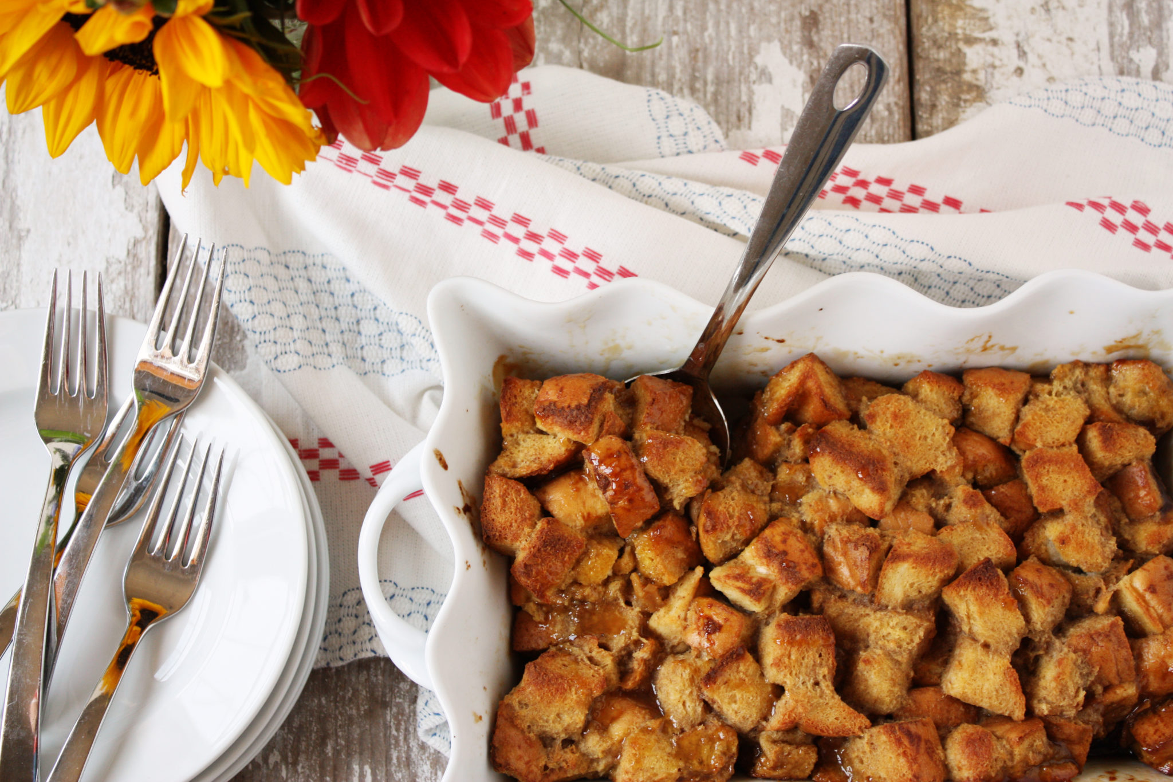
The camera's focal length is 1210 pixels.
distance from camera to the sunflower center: 16.8 inches
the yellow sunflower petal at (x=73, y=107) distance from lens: 17.2 inches
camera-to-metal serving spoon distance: 18.9 inches
